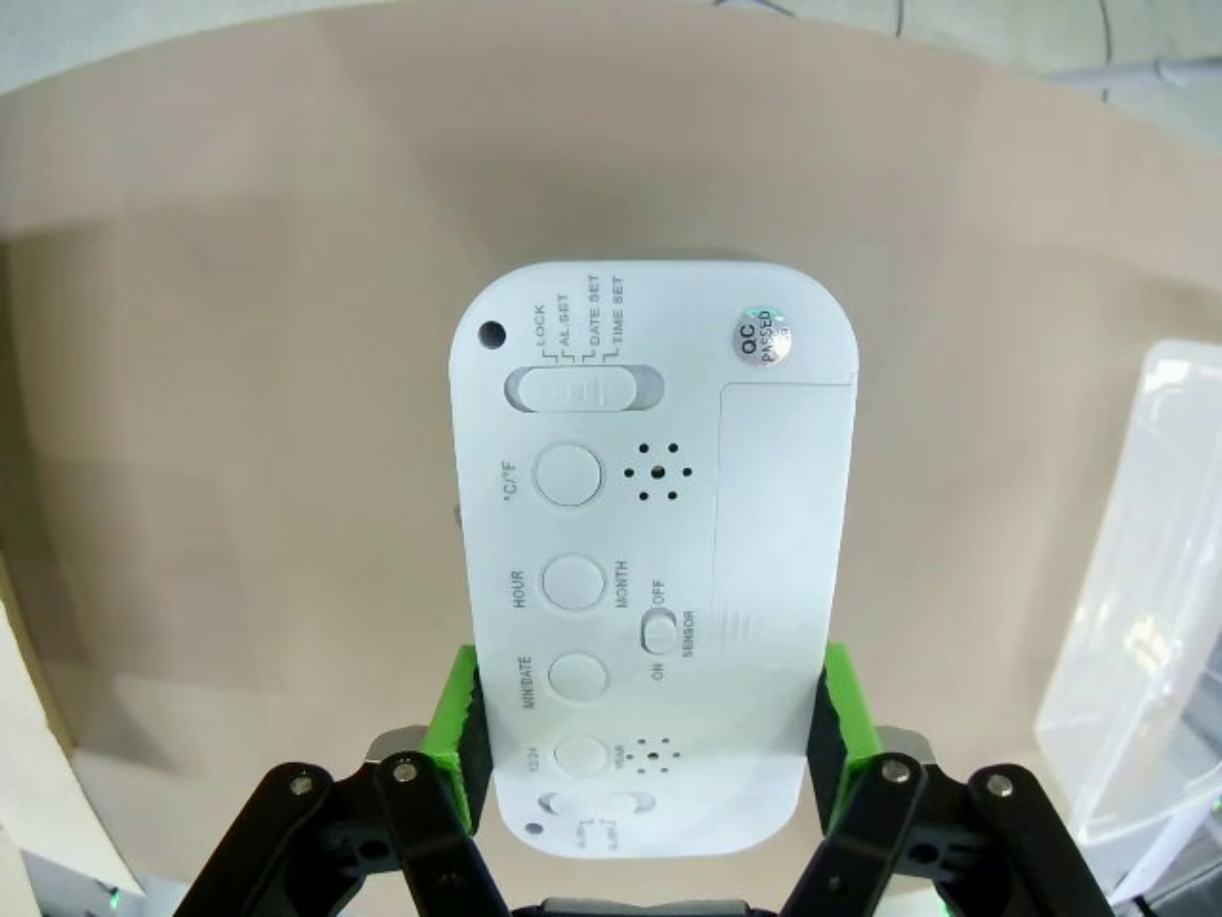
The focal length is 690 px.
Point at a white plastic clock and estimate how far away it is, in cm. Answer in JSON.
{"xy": [655, 409], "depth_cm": 10.5}
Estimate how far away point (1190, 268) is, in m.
0.301
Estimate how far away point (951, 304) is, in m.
0.304
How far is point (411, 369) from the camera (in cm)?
30.0
